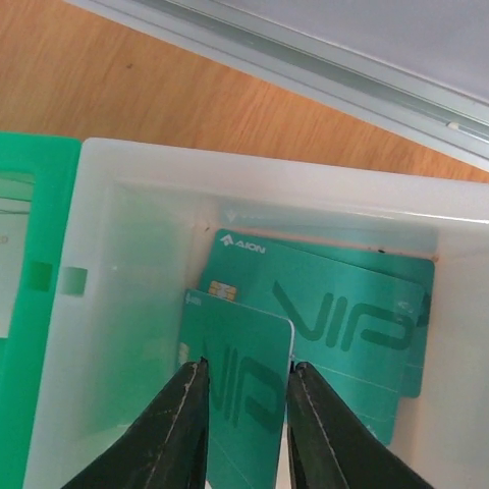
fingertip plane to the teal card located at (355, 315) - 2.2 inches
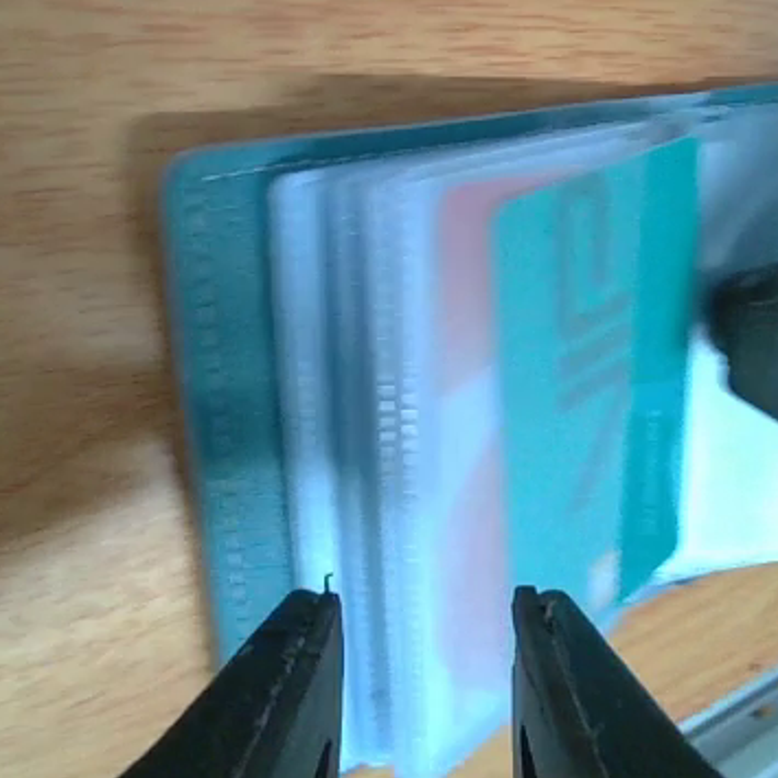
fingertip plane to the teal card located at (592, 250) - 1.9 inches
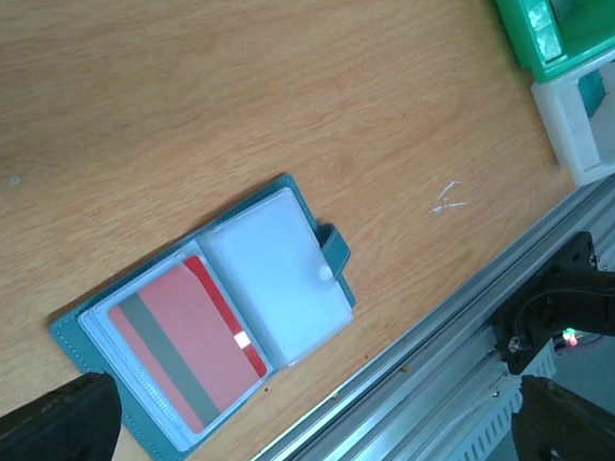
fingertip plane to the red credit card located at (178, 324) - 4.4 inches
